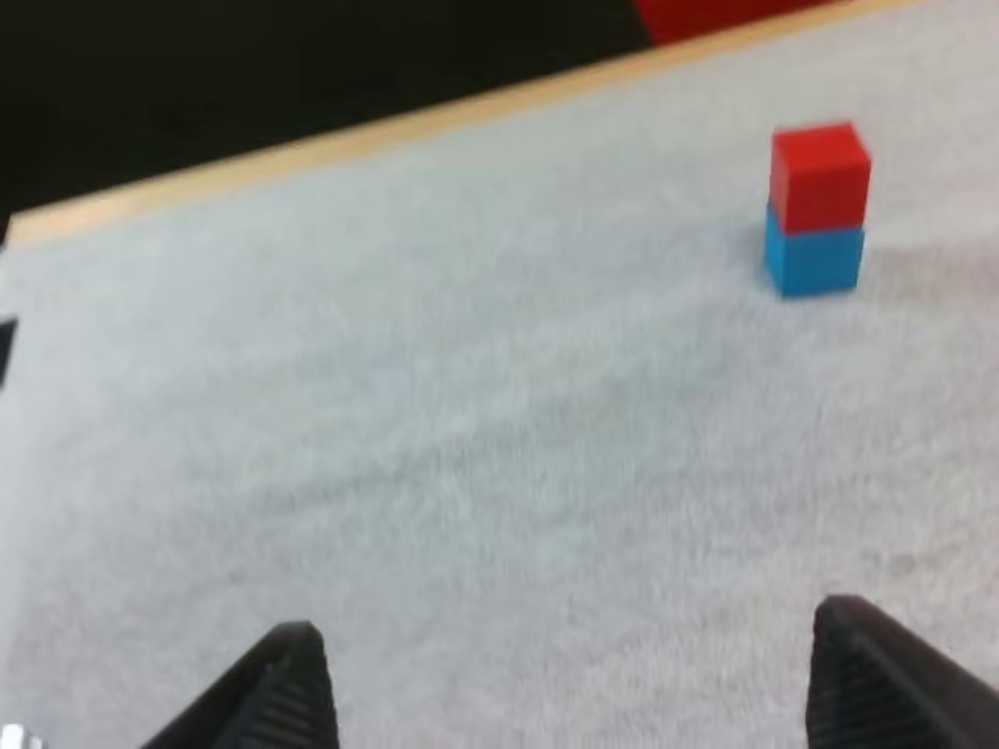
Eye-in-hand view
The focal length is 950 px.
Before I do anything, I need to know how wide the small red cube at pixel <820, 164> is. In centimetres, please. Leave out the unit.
4.7
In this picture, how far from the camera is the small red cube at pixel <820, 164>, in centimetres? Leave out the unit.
44.0
